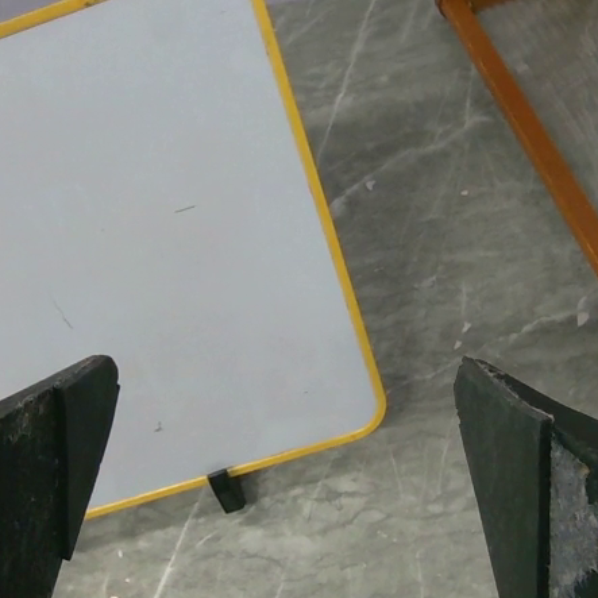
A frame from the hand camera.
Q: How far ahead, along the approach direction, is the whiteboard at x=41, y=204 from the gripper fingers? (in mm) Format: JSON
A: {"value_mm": 149}
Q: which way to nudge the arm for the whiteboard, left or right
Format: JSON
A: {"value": "left"}
